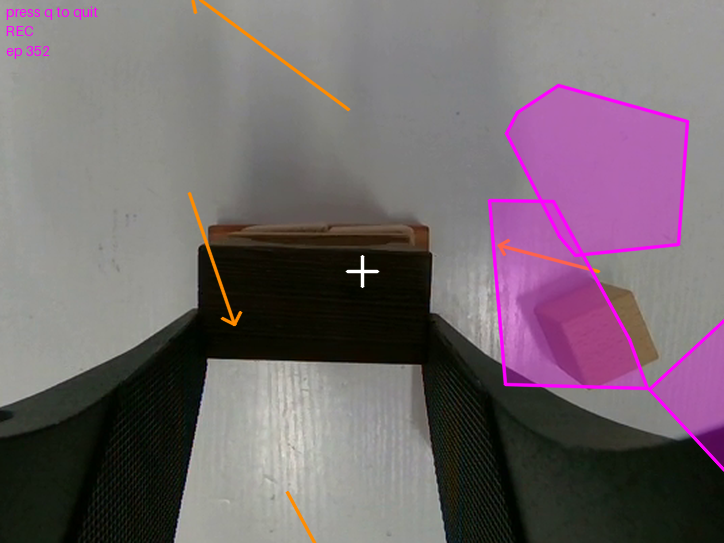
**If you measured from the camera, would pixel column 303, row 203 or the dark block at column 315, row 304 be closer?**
the dark block at column 315, row 304

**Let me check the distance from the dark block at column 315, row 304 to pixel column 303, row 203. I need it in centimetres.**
9.9 centimetres

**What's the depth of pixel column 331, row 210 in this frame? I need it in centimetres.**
22.4 centimetres

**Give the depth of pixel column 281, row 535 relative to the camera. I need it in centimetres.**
24.3 centimetres

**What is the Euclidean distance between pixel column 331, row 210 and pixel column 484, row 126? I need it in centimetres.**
7.3 centimetres

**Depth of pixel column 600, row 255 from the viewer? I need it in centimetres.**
23.2 centimetres

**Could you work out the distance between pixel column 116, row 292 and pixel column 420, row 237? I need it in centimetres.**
13.3 centimetres

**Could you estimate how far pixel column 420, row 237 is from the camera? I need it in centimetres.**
21.5 centimetres

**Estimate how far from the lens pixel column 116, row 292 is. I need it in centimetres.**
22.6 centimetres

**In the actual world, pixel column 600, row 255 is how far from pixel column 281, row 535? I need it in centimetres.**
19.0 centimetres

